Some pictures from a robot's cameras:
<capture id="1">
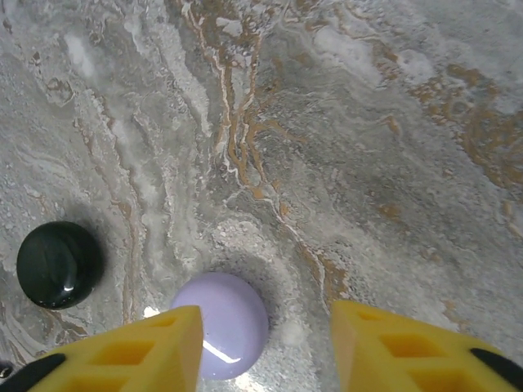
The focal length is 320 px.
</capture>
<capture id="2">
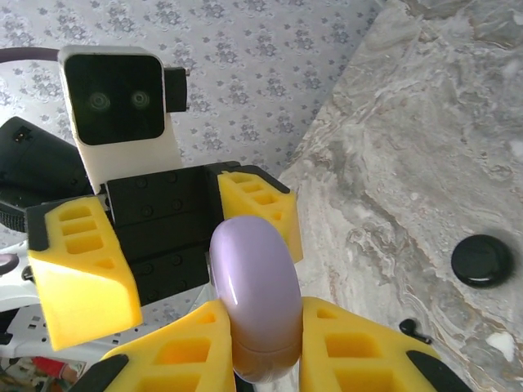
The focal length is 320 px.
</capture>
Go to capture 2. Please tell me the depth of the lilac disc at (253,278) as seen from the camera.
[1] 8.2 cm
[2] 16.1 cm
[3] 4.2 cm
[1] 8.2 cm
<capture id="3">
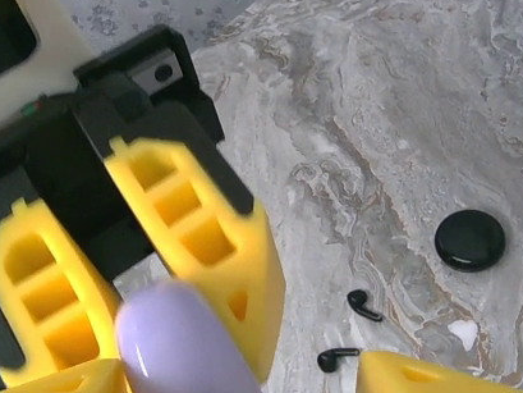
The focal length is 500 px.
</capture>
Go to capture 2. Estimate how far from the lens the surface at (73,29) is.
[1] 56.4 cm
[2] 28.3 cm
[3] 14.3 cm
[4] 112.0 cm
[1] 56.4 cm
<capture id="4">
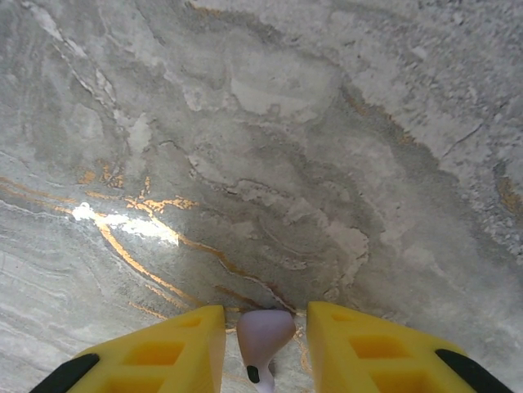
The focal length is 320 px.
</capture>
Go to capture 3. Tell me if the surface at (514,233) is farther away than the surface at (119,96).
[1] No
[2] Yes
[2] Yes
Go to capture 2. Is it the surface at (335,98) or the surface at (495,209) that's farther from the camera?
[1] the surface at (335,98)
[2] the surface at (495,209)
[1] the surface at (335,98)
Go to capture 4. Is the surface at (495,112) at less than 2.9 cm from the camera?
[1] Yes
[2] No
[2] No
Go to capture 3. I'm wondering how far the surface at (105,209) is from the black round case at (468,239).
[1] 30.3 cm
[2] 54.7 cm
[1] 30.3 cm
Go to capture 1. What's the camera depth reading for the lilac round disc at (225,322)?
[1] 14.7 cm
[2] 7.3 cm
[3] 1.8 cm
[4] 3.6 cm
[1] 14.7 cm
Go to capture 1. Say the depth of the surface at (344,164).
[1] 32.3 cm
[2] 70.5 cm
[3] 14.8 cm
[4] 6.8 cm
[3] 14.8 cm
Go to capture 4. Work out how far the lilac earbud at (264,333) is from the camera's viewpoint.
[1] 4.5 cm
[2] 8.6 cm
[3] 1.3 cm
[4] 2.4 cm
[2] 8.6 cm
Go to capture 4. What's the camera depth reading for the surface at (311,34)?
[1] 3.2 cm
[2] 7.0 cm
[2] 7.0 cm
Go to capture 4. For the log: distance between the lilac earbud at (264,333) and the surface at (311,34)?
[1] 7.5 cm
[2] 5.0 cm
[1] 7.5 cm
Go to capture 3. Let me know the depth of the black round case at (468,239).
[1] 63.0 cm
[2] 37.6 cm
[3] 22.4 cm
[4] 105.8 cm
[2] 37.6 cm
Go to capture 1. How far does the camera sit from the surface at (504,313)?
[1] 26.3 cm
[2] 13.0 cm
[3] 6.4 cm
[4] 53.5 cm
[2] 13.0 cm
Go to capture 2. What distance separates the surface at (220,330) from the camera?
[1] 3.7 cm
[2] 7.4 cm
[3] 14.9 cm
[2] 7.4 cm
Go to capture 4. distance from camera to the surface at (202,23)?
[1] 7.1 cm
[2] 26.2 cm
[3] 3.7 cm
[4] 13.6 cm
[1] 7.1 cm
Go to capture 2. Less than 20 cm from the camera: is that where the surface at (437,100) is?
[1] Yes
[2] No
[2] No
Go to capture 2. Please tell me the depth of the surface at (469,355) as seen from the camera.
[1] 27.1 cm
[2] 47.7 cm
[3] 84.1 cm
[1] 27.1 cm
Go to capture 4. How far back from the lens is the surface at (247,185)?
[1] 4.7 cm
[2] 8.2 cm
[2] 8.2 cm
